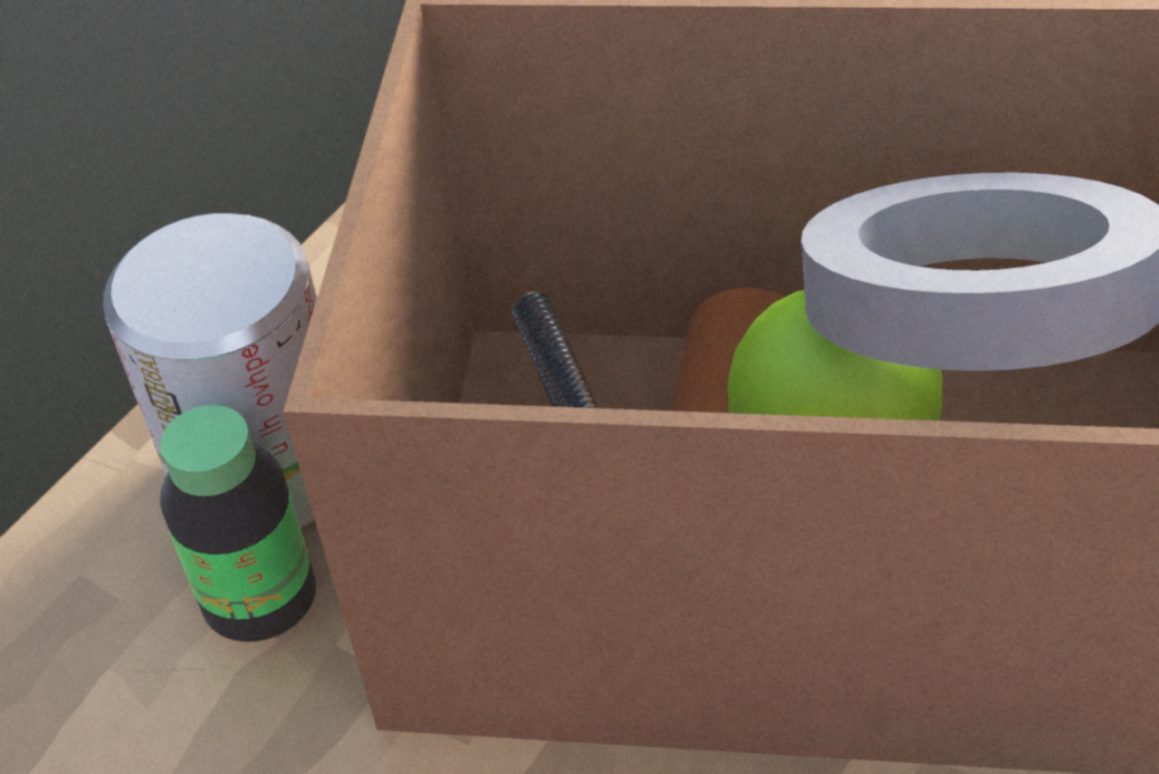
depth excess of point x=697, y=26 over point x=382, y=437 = 119 mm.
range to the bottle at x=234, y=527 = 610 mm.
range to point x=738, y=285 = 715 mm.
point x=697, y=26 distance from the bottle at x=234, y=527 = 238 mm.
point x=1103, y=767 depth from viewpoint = 591 mm.
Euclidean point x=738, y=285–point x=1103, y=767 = 237 mm.
